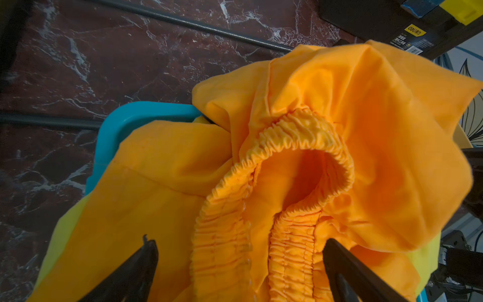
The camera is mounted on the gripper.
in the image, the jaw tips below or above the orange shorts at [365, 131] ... below
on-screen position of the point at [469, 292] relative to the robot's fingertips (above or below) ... below
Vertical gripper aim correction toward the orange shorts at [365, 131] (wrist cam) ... up
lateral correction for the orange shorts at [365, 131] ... right
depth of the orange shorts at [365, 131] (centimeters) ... 12
